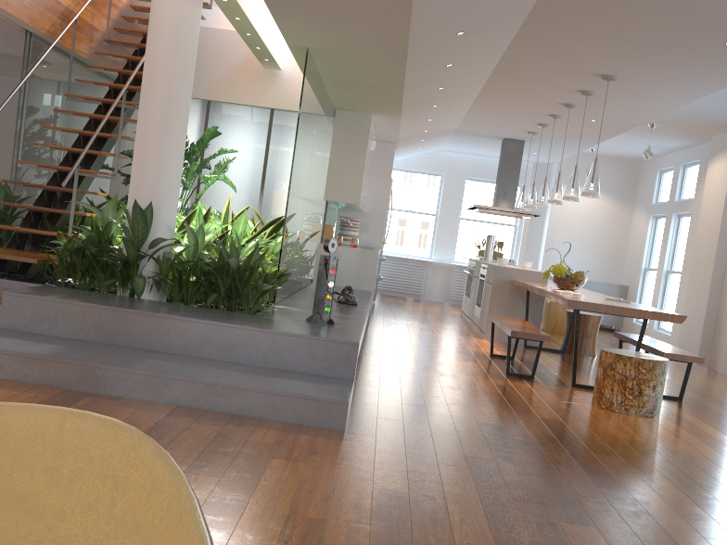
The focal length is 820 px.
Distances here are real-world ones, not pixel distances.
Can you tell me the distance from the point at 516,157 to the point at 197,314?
732 centimetres

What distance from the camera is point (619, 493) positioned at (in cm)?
367

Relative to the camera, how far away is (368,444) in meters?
3.89

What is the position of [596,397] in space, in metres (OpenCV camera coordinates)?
(1.65, 0.88, 5.86)

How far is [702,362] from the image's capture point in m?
6.49

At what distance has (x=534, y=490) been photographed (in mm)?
3515

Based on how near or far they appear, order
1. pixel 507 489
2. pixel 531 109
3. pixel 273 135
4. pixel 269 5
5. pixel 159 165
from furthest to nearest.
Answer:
pixel 273 135, pixel 531 109, pixel 159 165, pixel 269 5, pixel 507 489

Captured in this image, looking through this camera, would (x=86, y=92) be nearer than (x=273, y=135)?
Yes

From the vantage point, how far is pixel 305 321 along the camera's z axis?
210 inches

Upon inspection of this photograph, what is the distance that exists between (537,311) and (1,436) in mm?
8575

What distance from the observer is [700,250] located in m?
9.95

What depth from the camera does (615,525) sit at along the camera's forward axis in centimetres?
319

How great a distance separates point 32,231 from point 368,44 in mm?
2728

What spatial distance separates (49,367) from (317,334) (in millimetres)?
1483

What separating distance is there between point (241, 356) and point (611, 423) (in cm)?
242

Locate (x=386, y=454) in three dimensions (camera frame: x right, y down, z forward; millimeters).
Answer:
(103, 833, 3749)

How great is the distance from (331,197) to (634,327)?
5.83 meters

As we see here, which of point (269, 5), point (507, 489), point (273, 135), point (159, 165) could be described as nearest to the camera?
point (507, 489)

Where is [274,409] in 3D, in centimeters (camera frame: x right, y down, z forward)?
(-45, 68, 408)

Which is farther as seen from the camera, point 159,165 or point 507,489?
point 159,165

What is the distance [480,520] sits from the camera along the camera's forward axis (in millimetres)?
3027

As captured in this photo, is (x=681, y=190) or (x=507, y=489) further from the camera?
(x=681, y=190)

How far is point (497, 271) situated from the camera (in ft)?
30.0
